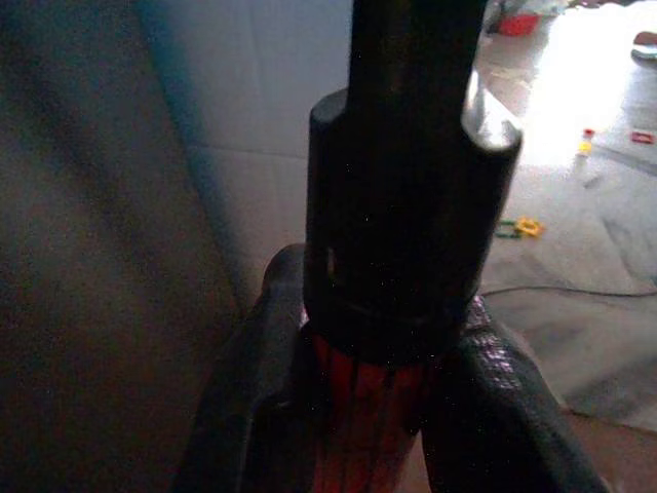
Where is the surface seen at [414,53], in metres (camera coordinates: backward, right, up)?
(-0.055, 0.011, 0.025)

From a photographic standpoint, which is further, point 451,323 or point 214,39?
point 214,39

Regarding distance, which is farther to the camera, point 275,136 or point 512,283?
point 512,283

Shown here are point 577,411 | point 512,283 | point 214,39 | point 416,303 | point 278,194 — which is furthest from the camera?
point 512,283

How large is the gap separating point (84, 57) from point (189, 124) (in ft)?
0.792

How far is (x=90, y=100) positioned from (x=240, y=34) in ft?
0.630

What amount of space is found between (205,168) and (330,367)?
25.52 inches

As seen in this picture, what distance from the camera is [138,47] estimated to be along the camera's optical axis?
1.420 feet

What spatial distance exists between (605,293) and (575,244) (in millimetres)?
169

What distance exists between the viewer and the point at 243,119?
1.884ft

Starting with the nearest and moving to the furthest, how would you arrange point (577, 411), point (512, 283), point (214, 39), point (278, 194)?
1. point (214, 39)
2. point (278, 194)
3. point (577, 411)
4. point (512, 283)

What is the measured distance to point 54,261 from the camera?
0.376m

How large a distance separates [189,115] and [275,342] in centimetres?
60.7

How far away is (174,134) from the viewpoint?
50.6 cm

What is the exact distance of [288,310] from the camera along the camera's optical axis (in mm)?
70

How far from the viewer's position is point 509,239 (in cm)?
115.4

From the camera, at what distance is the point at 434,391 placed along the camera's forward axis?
7.0cm

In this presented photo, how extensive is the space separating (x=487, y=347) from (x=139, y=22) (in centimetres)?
49.3

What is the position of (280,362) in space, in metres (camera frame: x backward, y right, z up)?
(-0.061, -0.008, -0.017)

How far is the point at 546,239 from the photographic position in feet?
3.762

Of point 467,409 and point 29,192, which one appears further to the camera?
point 29,192

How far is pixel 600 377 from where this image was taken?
2.793ft

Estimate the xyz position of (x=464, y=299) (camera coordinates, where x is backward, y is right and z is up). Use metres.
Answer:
(-0.061, 0.019, -0.008)
